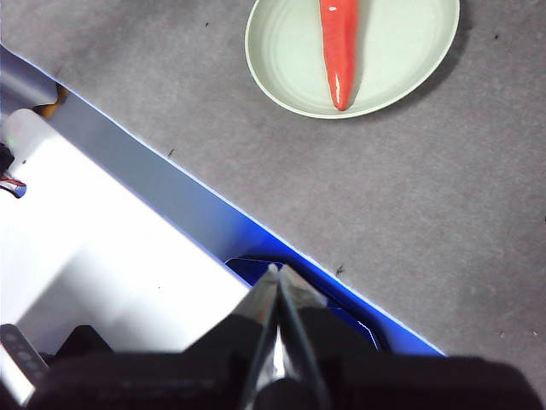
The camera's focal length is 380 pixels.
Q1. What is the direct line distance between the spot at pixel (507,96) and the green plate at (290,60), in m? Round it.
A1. ~0.20 m

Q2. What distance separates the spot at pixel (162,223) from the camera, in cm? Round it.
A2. ~39 cm

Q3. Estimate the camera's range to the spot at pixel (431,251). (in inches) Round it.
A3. ~12 in

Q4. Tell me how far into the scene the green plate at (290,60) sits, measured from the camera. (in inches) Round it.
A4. ~16 in

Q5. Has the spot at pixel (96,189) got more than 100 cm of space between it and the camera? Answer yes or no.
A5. No

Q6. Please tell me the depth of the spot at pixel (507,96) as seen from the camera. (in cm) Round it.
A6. ~32 cm

